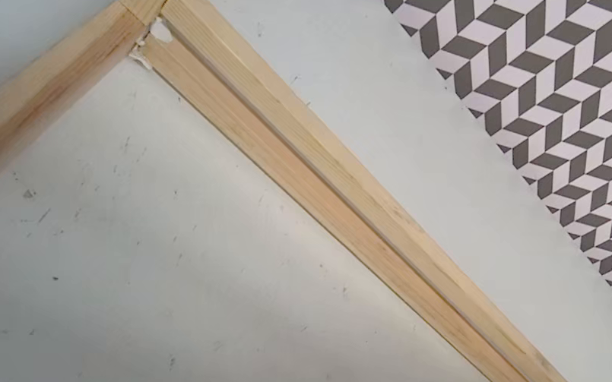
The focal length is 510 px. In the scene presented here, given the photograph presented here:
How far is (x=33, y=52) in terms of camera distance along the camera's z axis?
233 mm

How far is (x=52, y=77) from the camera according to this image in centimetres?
20.2

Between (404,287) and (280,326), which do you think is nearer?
(280,326)

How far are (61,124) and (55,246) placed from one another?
50mm

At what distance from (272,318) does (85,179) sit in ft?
0.310

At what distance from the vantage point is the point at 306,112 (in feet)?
0.827

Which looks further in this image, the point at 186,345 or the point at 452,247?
the point at 452,247

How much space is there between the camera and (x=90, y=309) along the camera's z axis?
7.64 inches

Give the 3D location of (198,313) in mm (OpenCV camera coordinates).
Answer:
(-44, 50, 220)

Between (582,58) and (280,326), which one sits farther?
(582,58)

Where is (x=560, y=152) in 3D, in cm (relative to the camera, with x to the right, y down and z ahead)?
(26.9, -3.8, 51.2)

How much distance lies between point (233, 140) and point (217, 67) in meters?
0.035

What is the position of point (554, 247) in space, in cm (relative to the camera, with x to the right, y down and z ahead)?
(27.1, 5.6, 51.6)

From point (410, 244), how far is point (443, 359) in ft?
0.302

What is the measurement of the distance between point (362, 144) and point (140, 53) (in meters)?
0.161

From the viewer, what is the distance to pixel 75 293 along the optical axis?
0.635ft

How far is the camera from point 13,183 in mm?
201

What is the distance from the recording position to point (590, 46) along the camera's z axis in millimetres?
448

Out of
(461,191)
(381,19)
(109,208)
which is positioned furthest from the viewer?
(381,19)

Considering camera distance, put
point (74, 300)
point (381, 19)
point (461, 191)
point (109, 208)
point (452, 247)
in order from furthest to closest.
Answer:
point (381, 19), point (461, 191), point (452, 247), point (109, 208), point (74, 300)

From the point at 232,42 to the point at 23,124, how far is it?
86mm

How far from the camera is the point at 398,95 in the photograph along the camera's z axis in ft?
1.422

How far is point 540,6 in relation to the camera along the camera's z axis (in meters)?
0.443
